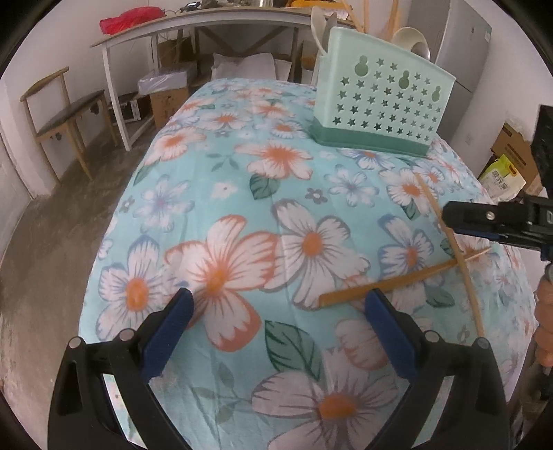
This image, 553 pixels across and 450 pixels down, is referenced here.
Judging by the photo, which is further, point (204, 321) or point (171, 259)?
point (171, 259)

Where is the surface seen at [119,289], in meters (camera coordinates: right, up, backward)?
(-0.095, -0.034, -0.100)

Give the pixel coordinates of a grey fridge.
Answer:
[462, 70]

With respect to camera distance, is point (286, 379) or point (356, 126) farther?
point (356, 126)

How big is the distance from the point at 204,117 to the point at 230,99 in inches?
3.01

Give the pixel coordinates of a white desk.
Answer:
(194, 24)

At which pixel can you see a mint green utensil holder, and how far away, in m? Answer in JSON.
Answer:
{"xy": [376, 99], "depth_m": 0.185}

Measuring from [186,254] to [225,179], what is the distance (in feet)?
0.213

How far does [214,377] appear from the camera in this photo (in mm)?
77

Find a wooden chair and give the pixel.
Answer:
[62, 117]

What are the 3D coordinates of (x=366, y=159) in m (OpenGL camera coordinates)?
(0.096, 0.079, -0.204)

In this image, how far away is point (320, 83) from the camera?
0.196m

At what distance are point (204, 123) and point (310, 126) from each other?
5.12 inches

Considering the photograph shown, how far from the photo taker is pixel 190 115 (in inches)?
8.98

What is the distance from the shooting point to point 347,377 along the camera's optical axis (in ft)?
0.267

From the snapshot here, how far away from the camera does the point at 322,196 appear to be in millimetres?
161

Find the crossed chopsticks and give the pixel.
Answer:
[381, 285]

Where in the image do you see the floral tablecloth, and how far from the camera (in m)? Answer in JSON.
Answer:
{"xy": [242, 180], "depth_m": 0.154}

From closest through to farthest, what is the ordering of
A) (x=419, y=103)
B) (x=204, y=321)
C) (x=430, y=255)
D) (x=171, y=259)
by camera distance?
(x=204, y=321), (x=171, y=259), (x=430, y=255), (x=419, y=103)

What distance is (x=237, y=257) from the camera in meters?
0.117

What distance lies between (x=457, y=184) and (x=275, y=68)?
4.398 ft

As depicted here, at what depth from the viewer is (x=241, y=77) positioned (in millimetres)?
1036

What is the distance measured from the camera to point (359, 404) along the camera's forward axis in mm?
73
